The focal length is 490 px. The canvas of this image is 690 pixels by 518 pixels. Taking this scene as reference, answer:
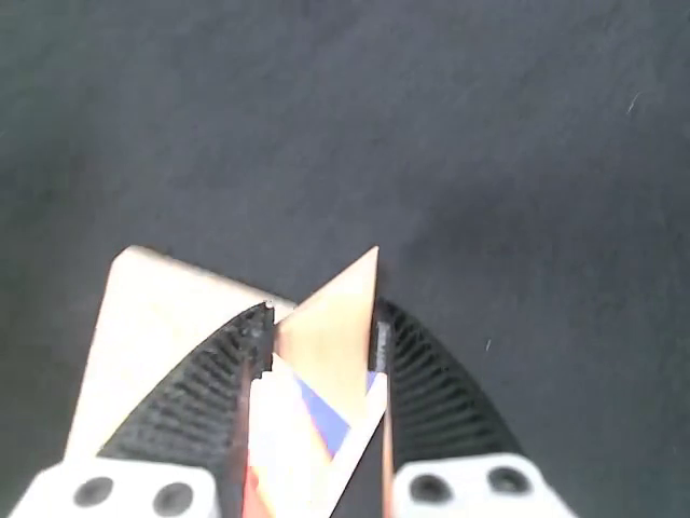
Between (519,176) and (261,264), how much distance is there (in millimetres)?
105

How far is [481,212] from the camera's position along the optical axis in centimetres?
18.7

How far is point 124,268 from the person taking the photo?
19.4cm

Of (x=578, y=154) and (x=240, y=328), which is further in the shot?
(x=578, y=154)

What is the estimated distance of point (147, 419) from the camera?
0.088 meters

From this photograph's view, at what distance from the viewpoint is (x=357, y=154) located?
7.15 inches

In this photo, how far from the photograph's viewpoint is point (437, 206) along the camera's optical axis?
0.613ft

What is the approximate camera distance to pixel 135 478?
0.247ft

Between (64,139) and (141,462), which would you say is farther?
(64,139)

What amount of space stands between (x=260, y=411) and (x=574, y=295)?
13.9 cm

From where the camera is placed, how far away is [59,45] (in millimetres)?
172

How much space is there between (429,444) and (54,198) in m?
0.172

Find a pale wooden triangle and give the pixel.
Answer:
(340, 290)

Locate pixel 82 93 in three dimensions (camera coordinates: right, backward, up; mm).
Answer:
(-92, -177, 57)

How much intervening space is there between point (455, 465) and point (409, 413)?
0.014m

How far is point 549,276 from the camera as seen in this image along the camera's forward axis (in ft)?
0.638

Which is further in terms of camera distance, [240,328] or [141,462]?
[240,328]

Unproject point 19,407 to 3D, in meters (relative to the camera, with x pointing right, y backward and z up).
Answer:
(-0.143, -0.220, -0.070)
